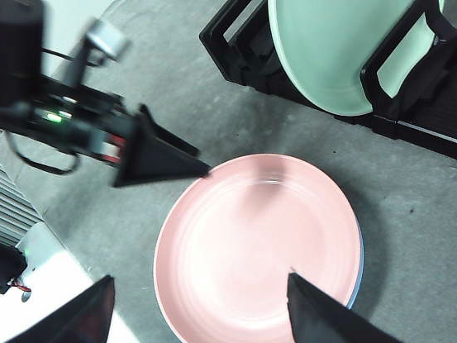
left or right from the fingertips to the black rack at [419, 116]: right
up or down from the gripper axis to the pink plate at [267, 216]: down
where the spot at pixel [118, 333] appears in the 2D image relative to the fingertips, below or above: below
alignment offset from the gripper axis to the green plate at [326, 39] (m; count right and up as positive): +0.111, +0.083
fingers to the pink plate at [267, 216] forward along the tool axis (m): 0.242
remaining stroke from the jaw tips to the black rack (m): 0.241
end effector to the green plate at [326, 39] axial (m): 0.252
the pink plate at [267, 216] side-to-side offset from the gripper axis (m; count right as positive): +0.069
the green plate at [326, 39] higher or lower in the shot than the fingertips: higher
